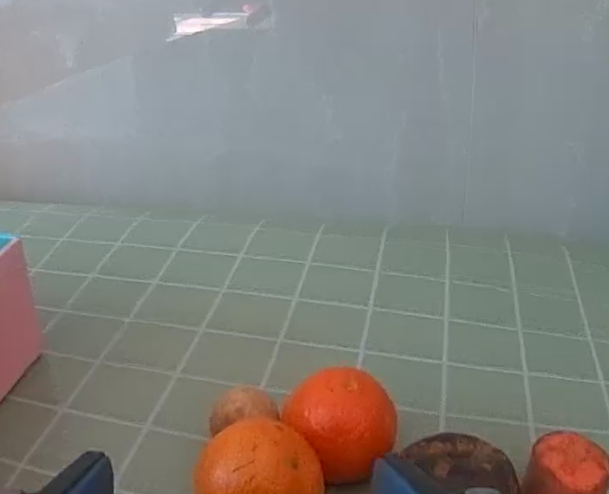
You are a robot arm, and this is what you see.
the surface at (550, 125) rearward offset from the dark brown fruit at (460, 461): 7.7 inches.
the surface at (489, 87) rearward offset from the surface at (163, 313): 3.1 inches.
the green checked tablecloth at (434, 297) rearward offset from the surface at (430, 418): 3.1 inches.
